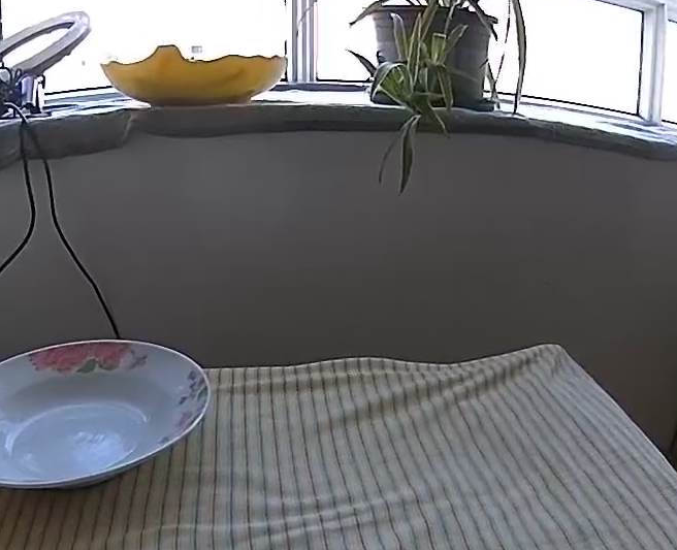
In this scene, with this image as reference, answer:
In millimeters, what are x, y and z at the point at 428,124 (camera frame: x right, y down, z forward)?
(92, -155, 633)

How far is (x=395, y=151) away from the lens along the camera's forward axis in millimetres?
643

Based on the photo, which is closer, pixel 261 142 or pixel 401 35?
pixel 401 35

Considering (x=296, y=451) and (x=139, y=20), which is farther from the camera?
(x=139, y=20)

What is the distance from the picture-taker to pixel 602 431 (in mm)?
394

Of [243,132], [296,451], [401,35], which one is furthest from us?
[243,132]

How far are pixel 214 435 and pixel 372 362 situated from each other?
144 millimetres

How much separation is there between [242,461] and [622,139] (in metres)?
0.57

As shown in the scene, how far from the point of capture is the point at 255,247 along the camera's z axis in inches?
25.47

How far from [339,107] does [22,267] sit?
1.182 ft

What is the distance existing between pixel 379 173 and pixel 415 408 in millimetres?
291

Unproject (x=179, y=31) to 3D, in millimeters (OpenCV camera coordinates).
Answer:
(-329, -549, 1301)

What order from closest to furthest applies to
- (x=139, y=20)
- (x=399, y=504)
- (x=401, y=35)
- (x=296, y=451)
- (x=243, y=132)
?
(x=399, y=504) → (x=296, y=451) → (x=401, y=35) → (x=243, y=132) → (x=139, y=20)

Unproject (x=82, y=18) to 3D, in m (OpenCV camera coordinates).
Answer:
(-0.409, -0.455, 0.954)

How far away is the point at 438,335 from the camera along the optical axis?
712mm

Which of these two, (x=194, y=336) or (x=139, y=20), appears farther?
(x=139, y=20)

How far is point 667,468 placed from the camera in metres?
0.35

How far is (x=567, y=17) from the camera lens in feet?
4.67

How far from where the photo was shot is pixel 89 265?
62.2 cm

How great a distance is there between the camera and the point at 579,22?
143.2 centimetres

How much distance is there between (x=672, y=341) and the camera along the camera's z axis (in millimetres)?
774

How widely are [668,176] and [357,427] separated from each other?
537 millimetres

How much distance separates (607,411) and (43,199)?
54.1 centimetres
